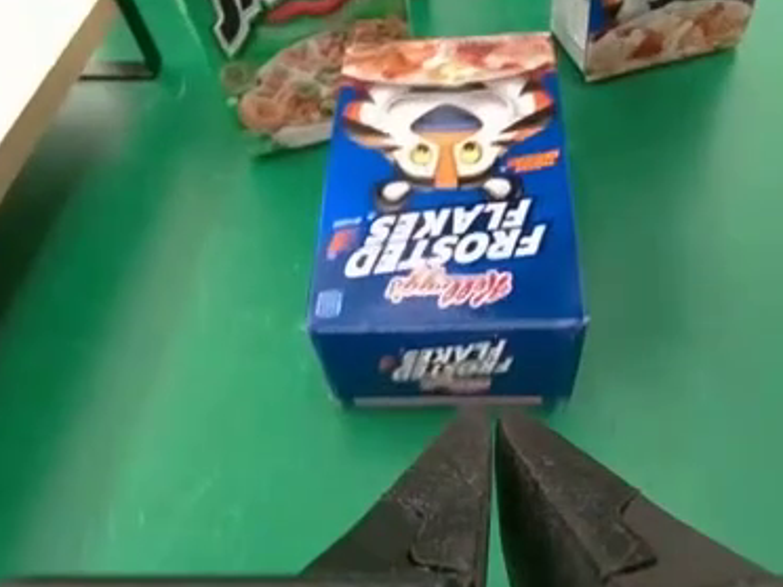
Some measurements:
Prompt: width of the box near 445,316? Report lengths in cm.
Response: I'd estimate 6.8 cm.

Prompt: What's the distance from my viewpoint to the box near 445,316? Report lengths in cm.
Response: I'd estimate 17.0 cm.

